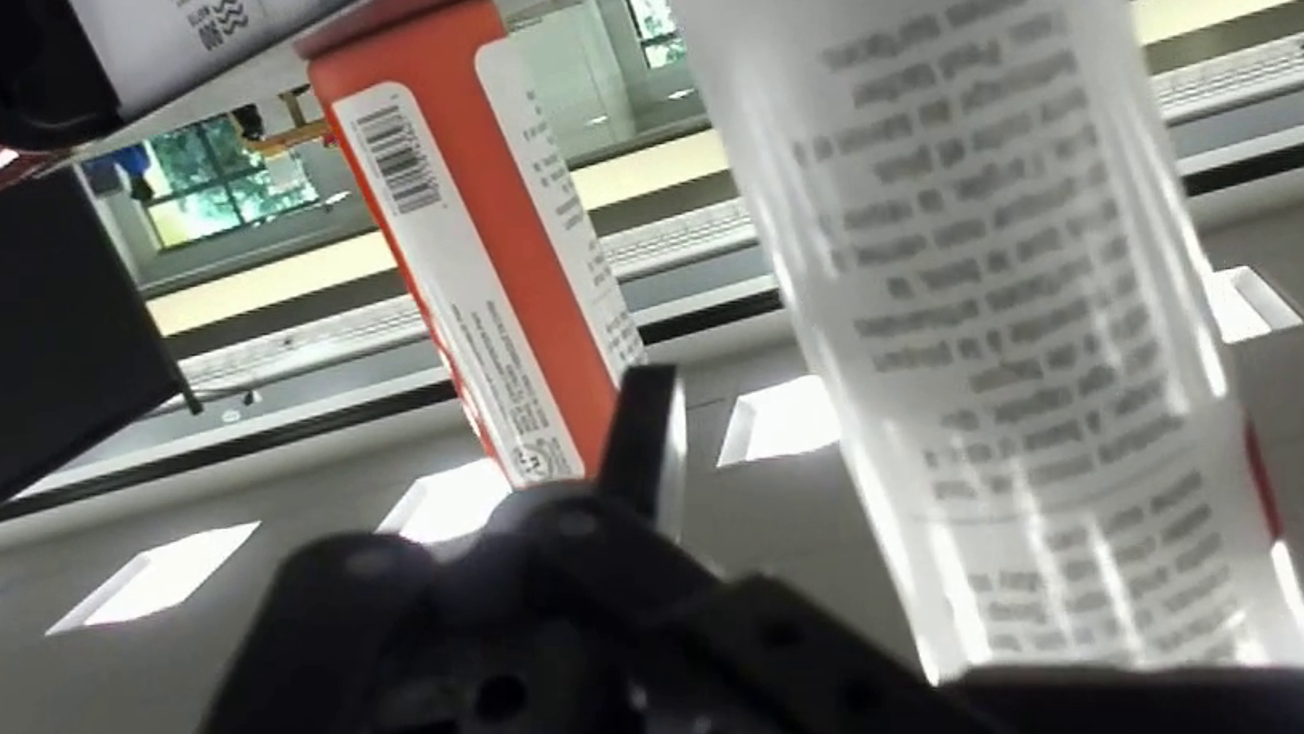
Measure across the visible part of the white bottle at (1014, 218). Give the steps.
True size ≈ 4.6 cm
Edge pixels: (784, 286), (1175, 172)
Size in pixels = √((1175 − 784)² + (286 − 172)²) = 407 px
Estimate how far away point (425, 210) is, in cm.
28.7
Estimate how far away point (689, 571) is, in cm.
10.6
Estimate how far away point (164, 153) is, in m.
5.396
